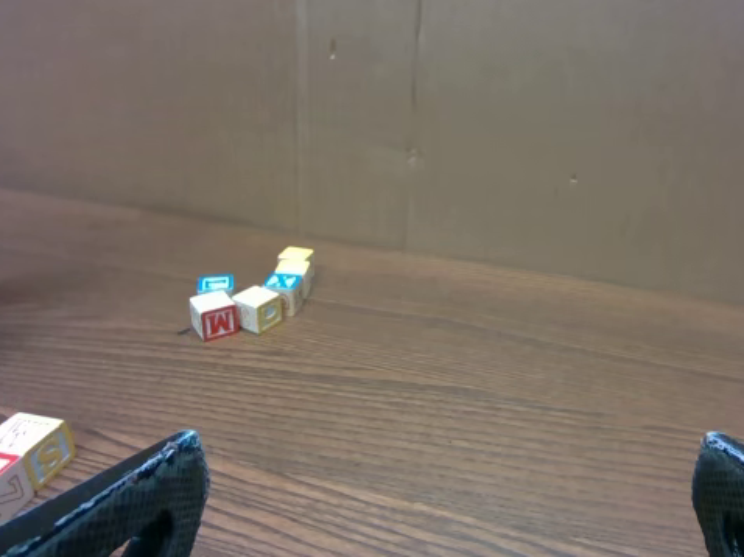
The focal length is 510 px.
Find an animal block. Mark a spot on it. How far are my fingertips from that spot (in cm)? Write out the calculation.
Where the fingertips would meet: pixel (446, 460), depth ≈ 9.5 cm
Animal block: pixel (210, 307), depth ≈ 43.0 cm
Forward = object depth − fingertip depth = 43.0 − 9.5 = 33.5 cm
Right of the fingertips ≈ -20.2 cm
Down from the fingertips ≈ -0.7 cm
Straight-line distance = √(forward² + right² + down²) = √(33.5² + (-20.2)² + (-0.7)²) = 39.1 cm
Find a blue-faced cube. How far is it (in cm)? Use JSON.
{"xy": [284, 283], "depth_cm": 47.9}
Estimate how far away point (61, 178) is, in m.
0.729
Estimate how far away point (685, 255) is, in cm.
58.4
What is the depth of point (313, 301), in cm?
51.8
